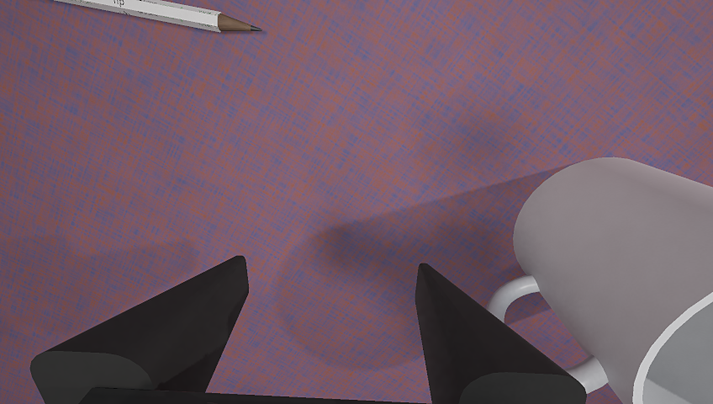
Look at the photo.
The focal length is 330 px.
L/R offset from the gripper to the mug seen at <624, 276>: Right: 11 centimeters.
jaw alignment to the pencil seen at <170, 13>: Left: 9 centimeters / up: 10 centimeters.
end effector aim correction toward the spot at pixel <550, 108>: Right: 11 centimeters / up: 5 centimeters.
gripper-frame vertical shift to the spot at pixel <282, 129>: Up: 4 centimeters.
gripper-frame offset to the spot at pixel <124, 9>: Left: 11 centimeters / up: 10 centimeters / forward: 8 centimeters.
required lateral move for the spot at pixel <282, 129>: Left.
the pencil seen at <170, 13> forward distance from tips along the approach axis: 8 centimeters.
